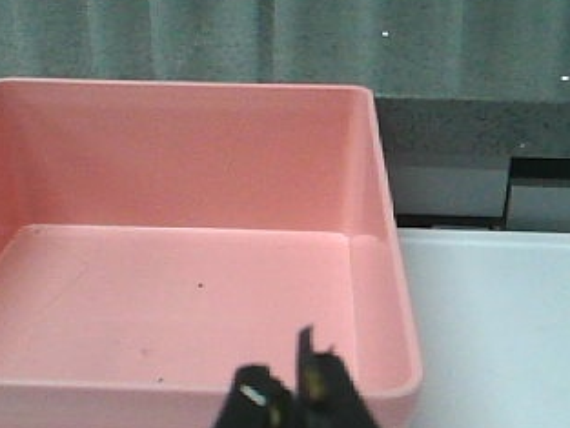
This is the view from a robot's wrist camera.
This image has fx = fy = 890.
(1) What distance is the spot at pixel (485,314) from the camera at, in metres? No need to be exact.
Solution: 0.51 metres
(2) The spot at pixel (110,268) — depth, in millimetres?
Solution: 546 millimetres
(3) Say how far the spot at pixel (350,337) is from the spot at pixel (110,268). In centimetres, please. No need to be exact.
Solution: 16 centimetres
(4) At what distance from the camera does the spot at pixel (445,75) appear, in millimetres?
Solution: 625 millimetres
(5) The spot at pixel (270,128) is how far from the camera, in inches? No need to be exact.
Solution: 22 inches
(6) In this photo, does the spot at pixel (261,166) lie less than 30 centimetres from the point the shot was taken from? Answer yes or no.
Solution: no
